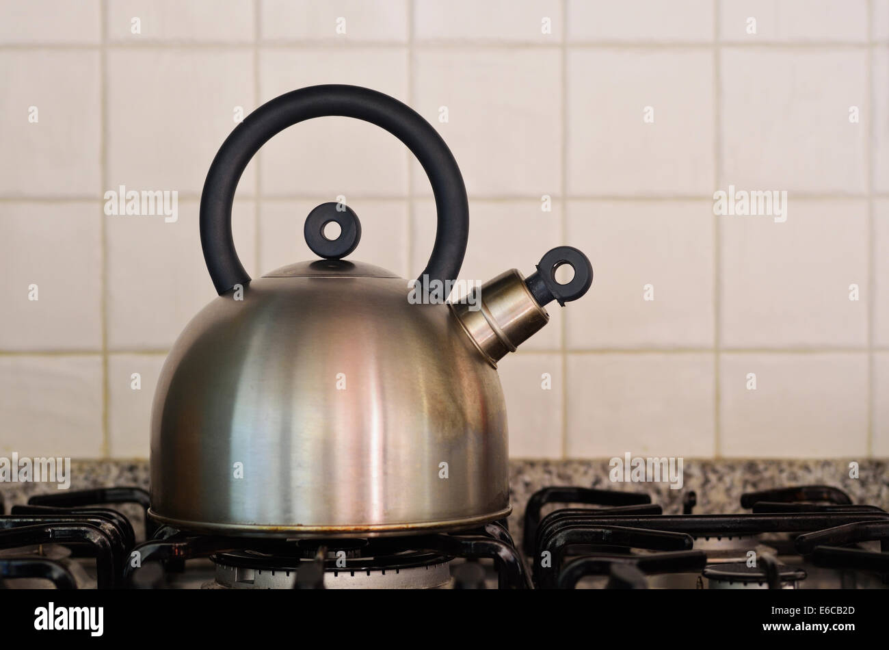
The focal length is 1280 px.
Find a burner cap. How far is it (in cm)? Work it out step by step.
Position in the image: (749, 573)
Edges: (703, 572), (805, 575)
Apparent span = sqrt((805 - 703)^2 + (575 - 572)^2) = 102 px
Real span ≈ 5.8 cm
Depth = focal length * real span / apparent span = 1280 * 5.8 / 102 = 72.8 cm
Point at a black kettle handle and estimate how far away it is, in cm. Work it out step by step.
Position in the image: (321, 109)
Edges: (204, 183), (457, 167)
Apparent span = sqrt((457 - 204)^2 + (183 - 167)^2) = 254 px
Real span ≈ 14.7 cm
Depth = focal length * real span / apparent span = 1280 * 14.7 / 254 = 74.1 cm
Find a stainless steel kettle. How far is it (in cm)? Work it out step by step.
Position in the image: (342, 367)
Edges: (260, 534), (445, 146)
Apparent span = sqrt((445 - 260)^2 + (534 - 146)^2) = 430 px
Real span ≈ 23.6 cm
Depth = focal length * real span / apparent span = 1280 * 23.6 / 430 = 70.3 cm
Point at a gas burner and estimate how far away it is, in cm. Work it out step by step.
Position in the image: (334, 570)
Edges: (216, 570), (449, 570)
Apparent span = 449 - 216 = 233 px
Real span ≈ 13.0 cm
Depth = focal length * real span / apparent span = 1280 * 13.0 / 233 = 71.4 cm
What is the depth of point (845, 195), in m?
0.95
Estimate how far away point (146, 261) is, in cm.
94.8
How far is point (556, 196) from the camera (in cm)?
94.6
